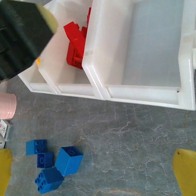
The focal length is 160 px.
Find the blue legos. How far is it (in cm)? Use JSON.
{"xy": [58, 161], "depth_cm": 29.2}
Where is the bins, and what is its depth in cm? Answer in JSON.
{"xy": [144, 92], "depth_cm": 19.0}
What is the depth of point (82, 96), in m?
0.28
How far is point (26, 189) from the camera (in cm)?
40.8
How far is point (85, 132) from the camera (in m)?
0.30
